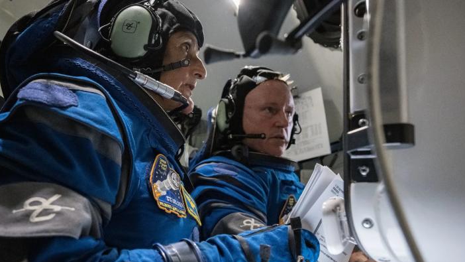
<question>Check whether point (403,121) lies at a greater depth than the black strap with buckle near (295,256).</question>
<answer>no</answer>
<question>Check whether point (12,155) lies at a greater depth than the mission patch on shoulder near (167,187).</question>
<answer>no</answer>
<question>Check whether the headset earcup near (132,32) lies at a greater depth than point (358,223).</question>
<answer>yes</answer>
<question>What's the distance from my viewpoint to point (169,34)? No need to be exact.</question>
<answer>Its depth is about 89 centimetres.</answer>
